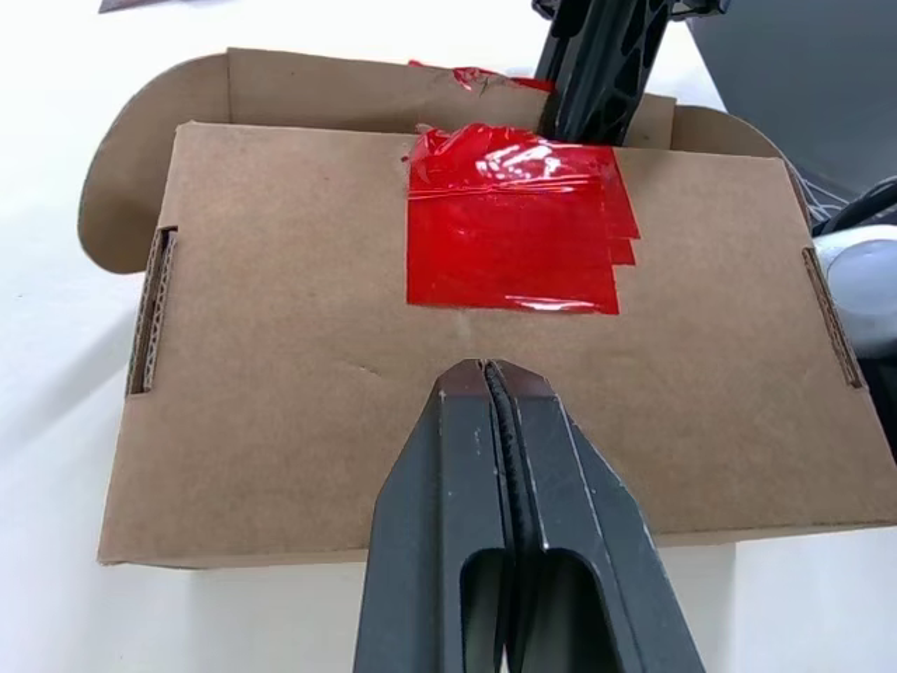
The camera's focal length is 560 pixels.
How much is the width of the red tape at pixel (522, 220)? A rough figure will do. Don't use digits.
Five centimetres.
